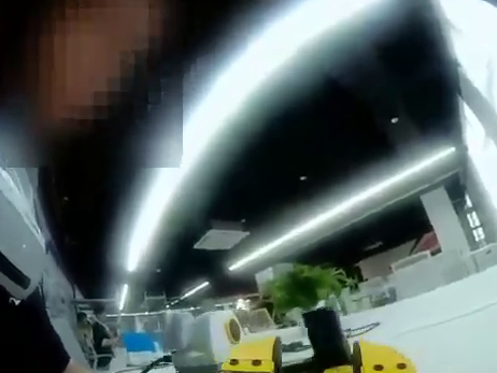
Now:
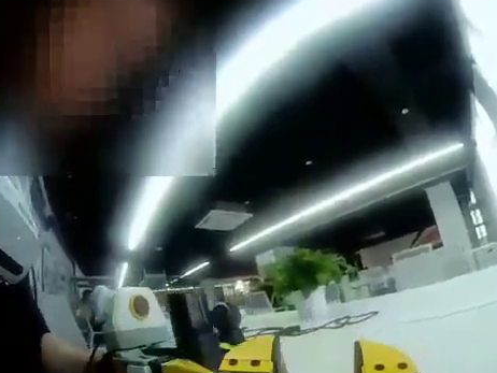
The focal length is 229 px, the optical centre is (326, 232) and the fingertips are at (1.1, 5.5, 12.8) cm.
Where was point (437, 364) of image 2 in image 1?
[438, 369]
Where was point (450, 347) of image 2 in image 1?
[451, 352]
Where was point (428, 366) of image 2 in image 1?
[428, 369]
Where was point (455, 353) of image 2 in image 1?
[456, 357]
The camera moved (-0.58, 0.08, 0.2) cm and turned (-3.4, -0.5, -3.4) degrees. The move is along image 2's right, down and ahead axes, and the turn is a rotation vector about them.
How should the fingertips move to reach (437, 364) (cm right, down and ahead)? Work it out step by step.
Same point in image 1: (438, 369)
Lens distortion: too large to triangulate
Depth ≈ 22.4 cm
Right of the camera ≈ 13.8 cm
Down from the camera ≈ 16.5 cm
Offset = (right, down, depth) − fingertips = (13.8, 16.5, 22.4) − (1.1, 5.5, 12.8) = (12.7, 11.0, 9.6) cm
Would the fingertips close on that exact spot? no
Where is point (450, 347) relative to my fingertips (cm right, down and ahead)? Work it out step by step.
Same point in image 1: (451, 352)
Lens distortion: too large to triangulate
Depth ≈ 25.8 cm
Right of the camera ≈ 17.5 cm
Down from the camera ≈ 16.3 cm
Offset = (right, down, depth) − fingertips = (17.5, 16.3, 25.8) − (1.1, 5.5, 12.8) = (16.4, 10.8, 13.0) cm
Would the fingertips close on that exact spot? no
